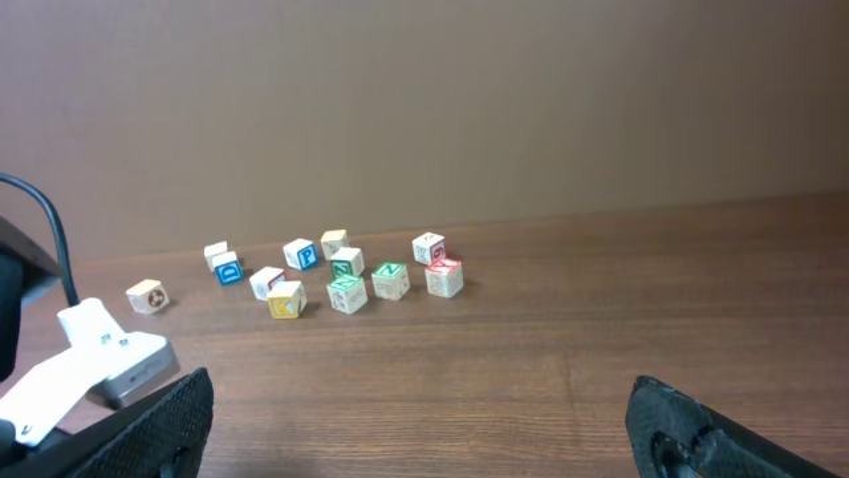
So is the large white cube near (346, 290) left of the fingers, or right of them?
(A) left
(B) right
A

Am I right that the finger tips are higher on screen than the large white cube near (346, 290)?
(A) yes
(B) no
B

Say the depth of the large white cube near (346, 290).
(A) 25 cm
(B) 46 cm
B

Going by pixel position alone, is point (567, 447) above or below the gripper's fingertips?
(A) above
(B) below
B

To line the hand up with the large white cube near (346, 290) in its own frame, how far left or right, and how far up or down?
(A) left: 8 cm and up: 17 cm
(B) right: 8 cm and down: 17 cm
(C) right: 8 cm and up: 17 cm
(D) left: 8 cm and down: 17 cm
D

